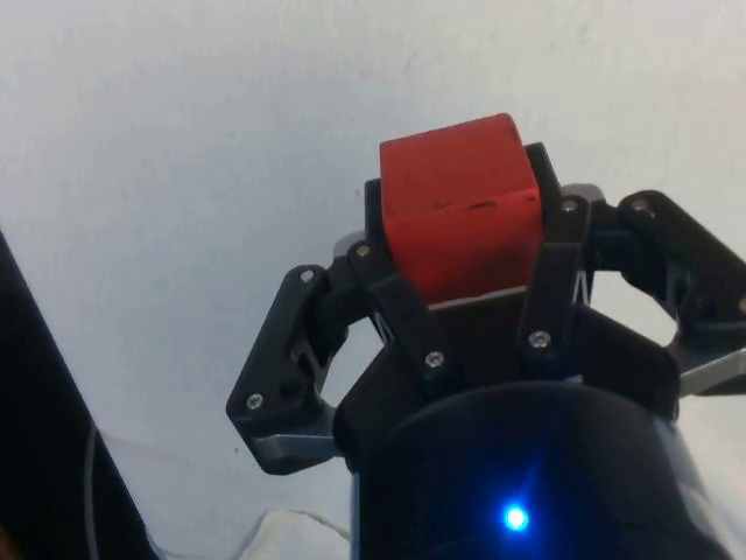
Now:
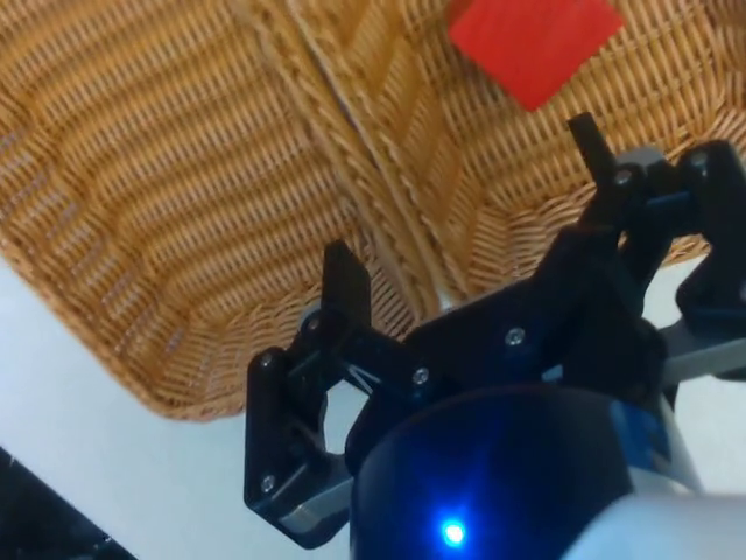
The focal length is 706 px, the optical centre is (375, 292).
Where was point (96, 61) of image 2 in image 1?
out of view
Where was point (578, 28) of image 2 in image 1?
out of view
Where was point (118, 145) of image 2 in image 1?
out of view
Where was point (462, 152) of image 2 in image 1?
out of view
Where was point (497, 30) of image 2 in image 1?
out of view
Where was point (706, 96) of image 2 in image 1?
out of view
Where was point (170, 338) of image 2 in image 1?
out of view
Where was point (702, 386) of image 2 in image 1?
[736, 42]
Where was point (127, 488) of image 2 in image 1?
out of view
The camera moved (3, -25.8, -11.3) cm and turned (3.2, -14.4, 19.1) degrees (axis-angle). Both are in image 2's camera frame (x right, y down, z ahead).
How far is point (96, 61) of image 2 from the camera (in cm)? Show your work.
In image 1: out of view, so can't triangulate
Depth ≈ 37.1 cm
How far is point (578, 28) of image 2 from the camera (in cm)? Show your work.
In image 1: out of view, so can't triangulate
Depth ≈ 28.5 cm
